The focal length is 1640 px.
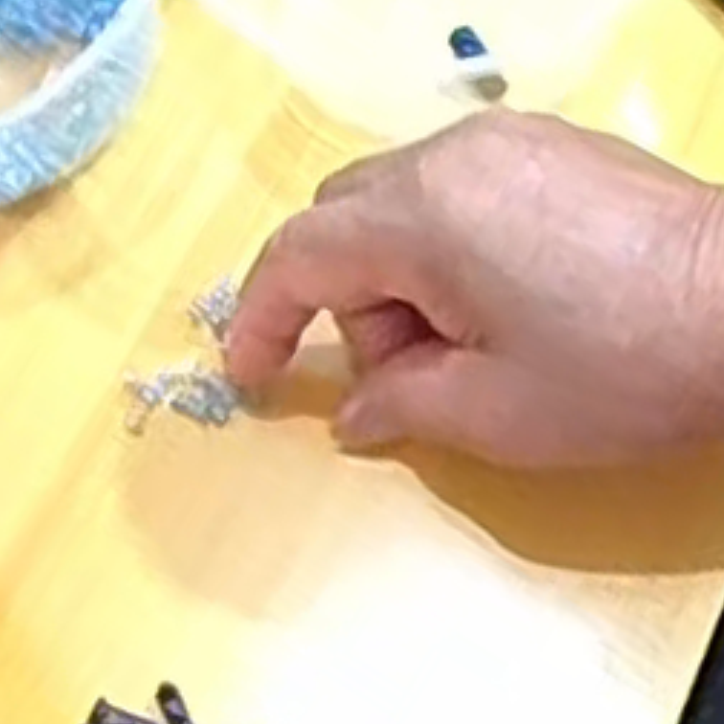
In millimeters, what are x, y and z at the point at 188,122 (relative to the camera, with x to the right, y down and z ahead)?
(-48, -66, 453)

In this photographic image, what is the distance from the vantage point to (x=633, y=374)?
0.332 meters

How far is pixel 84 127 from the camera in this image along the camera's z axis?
0.452 meters

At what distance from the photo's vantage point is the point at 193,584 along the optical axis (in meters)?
0.393

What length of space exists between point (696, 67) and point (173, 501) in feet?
0.699

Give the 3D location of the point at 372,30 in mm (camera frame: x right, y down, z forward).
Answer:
(3, -94, 462)

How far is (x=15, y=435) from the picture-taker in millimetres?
419

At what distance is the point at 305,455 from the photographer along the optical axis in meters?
0.402

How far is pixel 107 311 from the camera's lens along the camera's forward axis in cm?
42.9

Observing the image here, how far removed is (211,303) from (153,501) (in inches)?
2.18

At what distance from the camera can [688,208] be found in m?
0.345

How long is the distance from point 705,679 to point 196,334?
0.154 meters

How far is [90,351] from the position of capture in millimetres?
424

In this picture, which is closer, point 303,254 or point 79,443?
point 303,254

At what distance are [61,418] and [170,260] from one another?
0.051 metres

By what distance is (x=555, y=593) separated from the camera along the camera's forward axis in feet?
1.248

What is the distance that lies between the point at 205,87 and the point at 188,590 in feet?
0.476

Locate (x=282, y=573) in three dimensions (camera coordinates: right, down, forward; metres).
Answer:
(-0.019, 0.050, 0.390)

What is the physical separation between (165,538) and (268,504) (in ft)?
0.087
